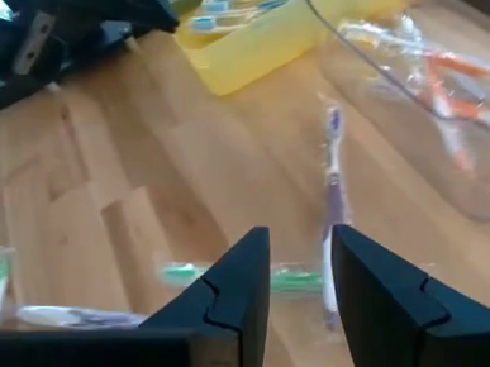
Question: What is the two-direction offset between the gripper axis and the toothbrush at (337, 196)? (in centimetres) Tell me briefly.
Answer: It's 4.2 centimetres right and 7.4 centimetres down.

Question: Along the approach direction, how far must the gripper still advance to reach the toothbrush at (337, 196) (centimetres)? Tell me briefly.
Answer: That'd be 18.9 centimetres.

